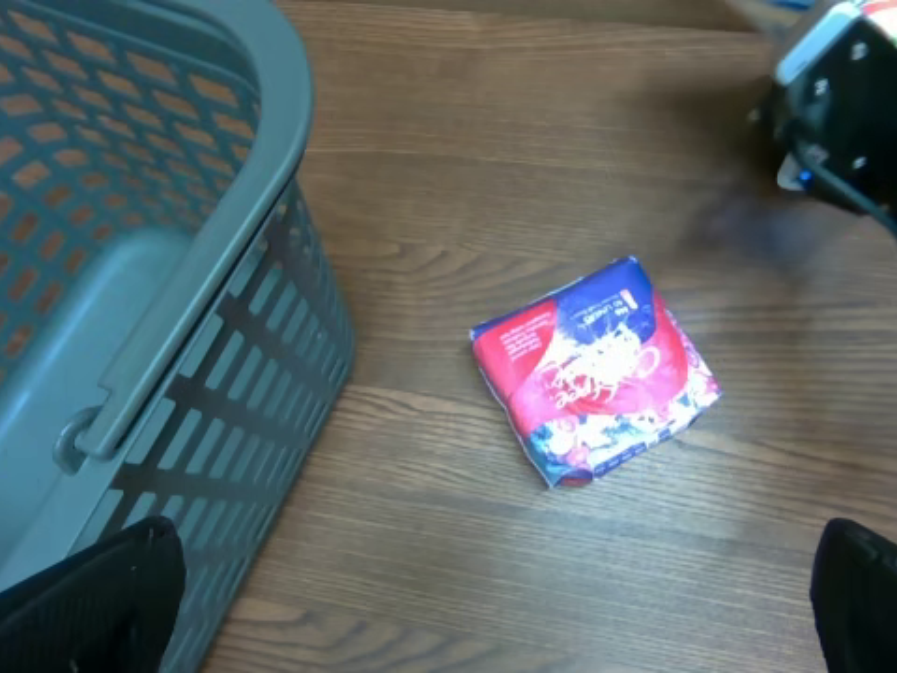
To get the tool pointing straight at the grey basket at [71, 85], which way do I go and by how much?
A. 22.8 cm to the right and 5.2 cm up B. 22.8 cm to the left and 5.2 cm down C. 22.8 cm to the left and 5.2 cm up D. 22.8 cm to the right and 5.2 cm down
C

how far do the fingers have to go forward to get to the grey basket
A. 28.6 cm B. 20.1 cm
A

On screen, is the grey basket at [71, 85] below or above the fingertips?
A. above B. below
A

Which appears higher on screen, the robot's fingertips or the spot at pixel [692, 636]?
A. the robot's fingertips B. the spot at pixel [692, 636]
A

